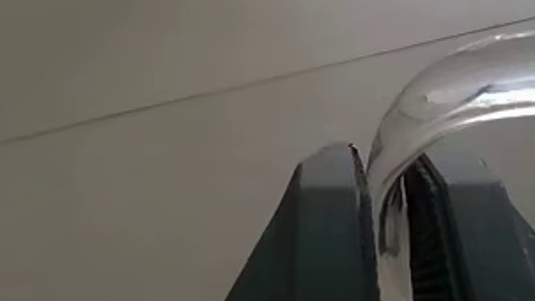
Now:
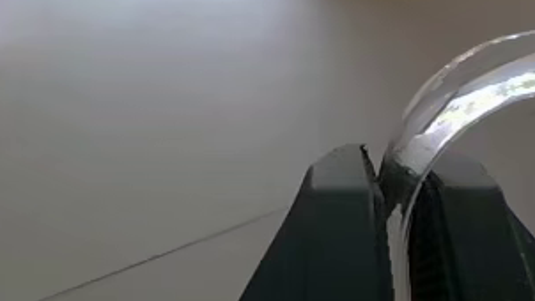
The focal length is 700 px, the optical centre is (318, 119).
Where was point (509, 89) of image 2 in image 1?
moved
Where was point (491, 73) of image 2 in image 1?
moved
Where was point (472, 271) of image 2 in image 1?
on the gripper
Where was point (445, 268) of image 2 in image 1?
on the gripper
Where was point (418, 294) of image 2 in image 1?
on the gripper
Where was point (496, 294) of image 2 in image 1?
on the gripper
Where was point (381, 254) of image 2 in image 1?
on the gripper
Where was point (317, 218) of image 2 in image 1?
on the gripper
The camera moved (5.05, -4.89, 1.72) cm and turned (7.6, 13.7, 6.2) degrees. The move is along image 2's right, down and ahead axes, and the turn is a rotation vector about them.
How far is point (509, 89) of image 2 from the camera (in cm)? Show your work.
Match in image 1: it moved, so can't triangulate
Estimated depth ≈ 9.1 cm
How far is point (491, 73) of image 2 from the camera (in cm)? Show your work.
Match in image 1: it moved, so can't triangulate
Estimated depth ≈ 9.1 cm
